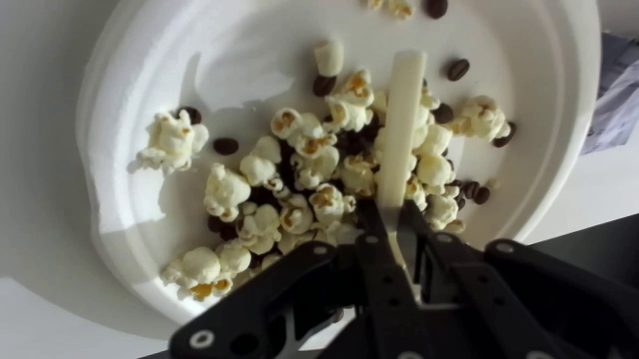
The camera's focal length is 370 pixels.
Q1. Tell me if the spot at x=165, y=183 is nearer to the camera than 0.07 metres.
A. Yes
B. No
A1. B

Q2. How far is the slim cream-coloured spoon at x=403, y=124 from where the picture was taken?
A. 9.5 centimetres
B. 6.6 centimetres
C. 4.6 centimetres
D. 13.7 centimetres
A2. D

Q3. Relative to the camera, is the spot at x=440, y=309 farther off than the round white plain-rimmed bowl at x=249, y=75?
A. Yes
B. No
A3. B

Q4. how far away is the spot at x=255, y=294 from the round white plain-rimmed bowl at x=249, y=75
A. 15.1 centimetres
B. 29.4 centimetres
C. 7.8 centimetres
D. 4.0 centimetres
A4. C

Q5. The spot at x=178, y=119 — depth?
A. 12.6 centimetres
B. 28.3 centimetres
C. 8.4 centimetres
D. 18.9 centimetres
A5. A

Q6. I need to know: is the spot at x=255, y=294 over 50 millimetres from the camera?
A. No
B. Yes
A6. B

